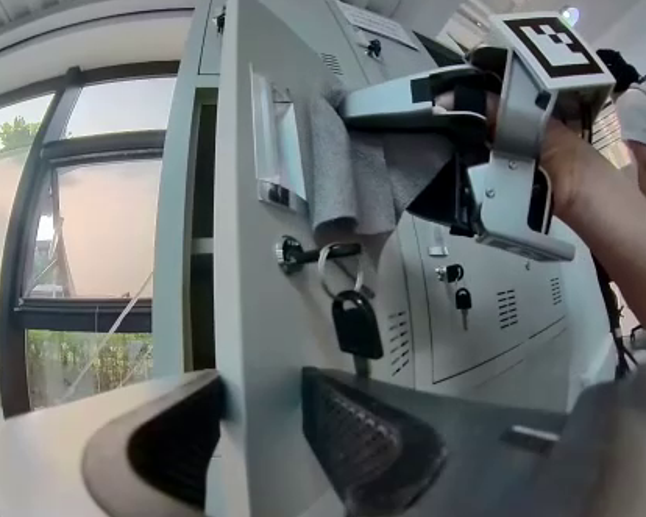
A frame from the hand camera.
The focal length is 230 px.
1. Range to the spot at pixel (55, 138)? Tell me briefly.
About 64.6 cm.
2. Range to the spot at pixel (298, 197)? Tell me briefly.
About 12.8 cm.
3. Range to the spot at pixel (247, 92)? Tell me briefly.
About 11.1 cm.
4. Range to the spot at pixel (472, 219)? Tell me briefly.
About 17.2 cm.
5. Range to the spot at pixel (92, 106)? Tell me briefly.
About 80.7 cm.
